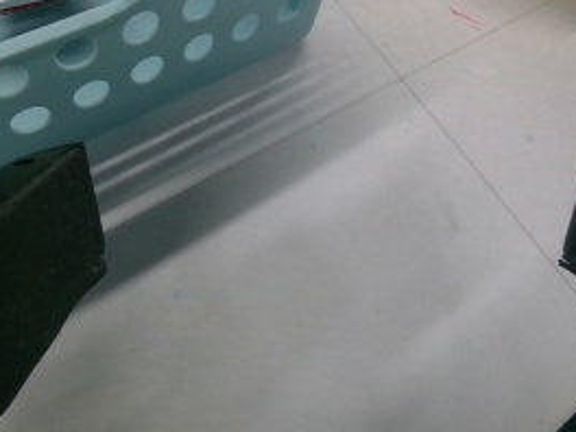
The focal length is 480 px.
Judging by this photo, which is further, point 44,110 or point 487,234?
point 487,234

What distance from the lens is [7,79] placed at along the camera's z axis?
9.4cm

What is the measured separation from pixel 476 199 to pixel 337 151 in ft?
0.150

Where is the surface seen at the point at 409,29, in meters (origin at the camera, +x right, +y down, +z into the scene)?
(0.044, -0.067, 0.167)

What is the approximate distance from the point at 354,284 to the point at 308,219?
0.073 ft

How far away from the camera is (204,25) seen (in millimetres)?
117

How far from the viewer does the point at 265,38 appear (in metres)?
0.141

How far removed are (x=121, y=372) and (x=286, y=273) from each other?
1.84 inches

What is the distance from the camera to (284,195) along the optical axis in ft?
0.447

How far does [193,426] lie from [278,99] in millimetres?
95

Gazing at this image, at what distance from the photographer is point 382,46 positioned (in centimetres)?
16.2

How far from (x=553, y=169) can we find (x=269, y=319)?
0.106 m

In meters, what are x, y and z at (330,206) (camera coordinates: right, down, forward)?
(0.012, -0.003, 0.137)

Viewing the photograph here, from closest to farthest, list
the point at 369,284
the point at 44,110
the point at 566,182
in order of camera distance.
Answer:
1. the point at 44,110
2. the point at 369,284
3. the point at 566,182

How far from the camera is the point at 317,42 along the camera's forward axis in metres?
0.159

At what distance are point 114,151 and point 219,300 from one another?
0.051 meters

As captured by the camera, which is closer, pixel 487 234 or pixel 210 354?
pixel 210 354

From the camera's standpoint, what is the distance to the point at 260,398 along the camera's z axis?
11.5 cm

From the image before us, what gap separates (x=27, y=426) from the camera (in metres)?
0.106

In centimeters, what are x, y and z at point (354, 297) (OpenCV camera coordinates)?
(1.8, 2.2, 12.8)

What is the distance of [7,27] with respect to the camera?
0.139 meters

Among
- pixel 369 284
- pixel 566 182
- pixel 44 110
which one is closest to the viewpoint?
pixel 44 110
